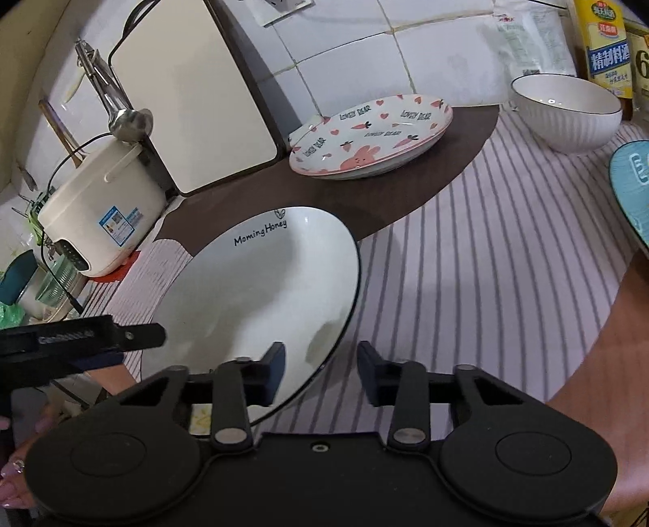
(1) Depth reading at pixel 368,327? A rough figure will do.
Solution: approx. 7 inches
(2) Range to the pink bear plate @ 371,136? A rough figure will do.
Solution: approx. 14 inches
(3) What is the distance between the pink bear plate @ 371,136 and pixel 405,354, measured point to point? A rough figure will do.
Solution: approx. 12 inches
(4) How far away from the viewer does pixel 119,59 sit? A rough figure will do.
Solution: approx. 14 inches
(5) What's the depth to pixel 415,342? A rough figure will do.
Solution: approx. 6 inches
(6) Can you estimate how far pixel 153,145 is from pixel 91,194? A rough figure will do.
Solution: approx. 6 inches
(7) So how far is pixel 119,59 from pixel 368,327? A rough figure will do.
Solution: approx. 25 inches
